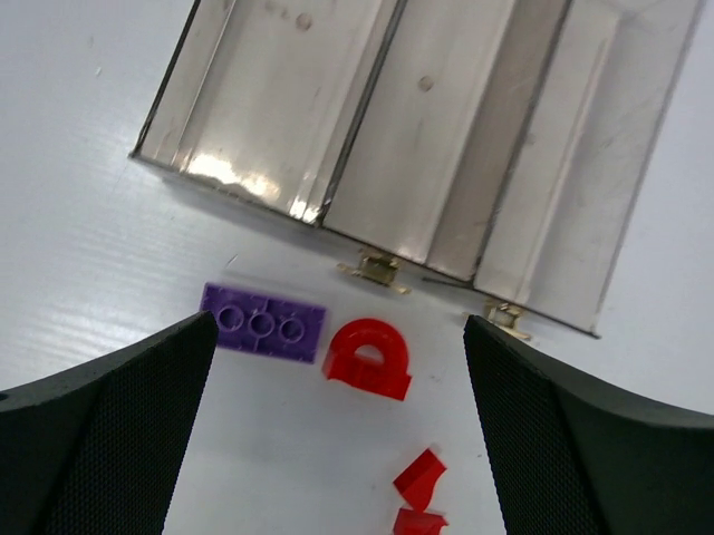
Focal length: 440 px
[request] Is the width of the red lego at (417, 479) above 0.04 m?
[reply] no
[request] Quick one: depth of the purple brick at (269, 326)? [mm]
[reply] Depth: 229 mm.
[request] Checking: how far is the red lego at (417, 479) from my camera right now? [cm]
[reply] Roughly 25.9 cm from the viewpoint.
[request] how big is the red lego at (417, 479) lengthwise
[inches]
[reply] Estimated 1.2 in.
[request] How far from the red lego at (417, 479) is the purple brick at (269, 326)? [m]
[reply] Just about 0.130 m.
